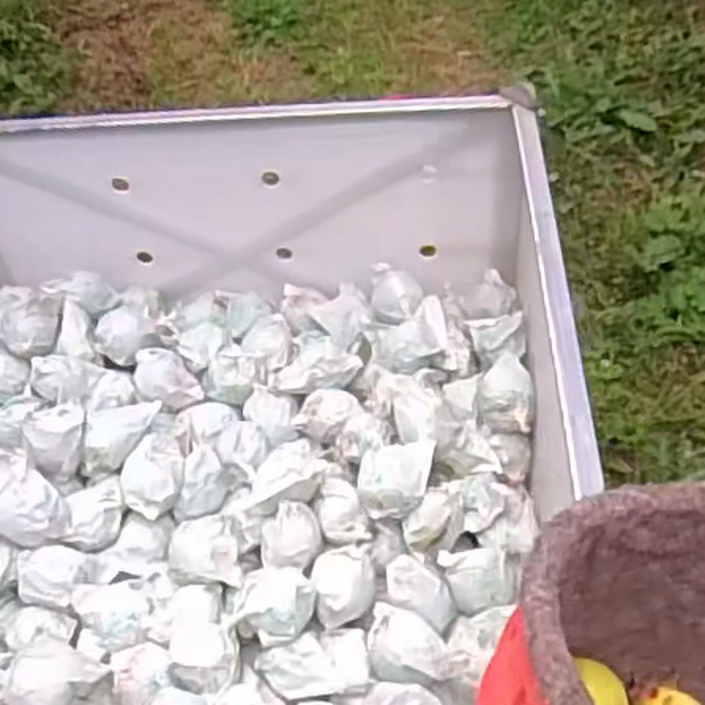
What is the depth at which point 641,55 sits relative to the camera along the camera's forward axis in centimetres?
262.5

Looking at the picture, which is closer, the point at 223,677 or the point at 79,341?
the point at 223,677

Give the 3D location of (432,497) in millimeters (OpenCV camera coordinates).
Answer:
(118, 214, 1310)

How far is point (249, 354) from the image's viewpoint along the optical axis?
1521 mm

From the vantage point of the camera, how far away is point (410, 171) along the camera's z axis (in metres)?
1.540

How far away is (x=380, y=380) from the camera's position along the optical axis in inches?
58.04

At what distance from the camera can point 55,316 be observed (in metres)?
1.531

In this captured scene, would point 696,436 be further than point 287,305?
Yes

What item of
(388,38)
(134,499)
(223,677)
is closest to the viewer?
(223,677)

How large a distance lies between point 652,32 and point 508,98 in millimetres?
1626

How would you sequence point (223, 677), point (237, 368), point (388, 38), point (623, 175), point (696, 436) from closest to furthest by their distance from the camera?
1. point (223, 677)
2. point (237, 368)
3. point (696, 436)
4. point (623, 175)
5. point (388, 38)

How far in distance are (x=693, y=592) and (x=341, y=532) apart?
2.362 ft

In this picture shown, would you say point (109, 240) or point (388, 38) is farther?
point (388, 38)

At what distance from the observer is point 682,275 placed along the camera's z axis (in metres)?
1.997

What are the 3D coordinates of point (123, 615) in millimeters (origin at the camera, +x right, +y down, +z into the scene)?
(-327, 376, 1253)

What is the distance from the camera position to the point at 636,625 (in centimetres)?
69.4

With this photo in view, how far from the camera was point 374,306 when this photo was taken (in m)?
1.585

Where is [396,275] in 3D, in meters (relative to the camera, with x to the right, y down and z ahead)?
(0.079, -0.138, 1.595)

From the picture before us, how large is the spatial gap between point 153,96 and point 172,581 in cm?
177.4

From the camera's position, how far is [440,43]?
275.1 cm

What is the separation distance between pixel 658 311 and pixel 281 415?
942mm

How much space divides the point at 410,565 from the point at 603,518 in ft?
2.306

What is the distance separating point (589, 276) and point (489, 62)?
3.179 ft
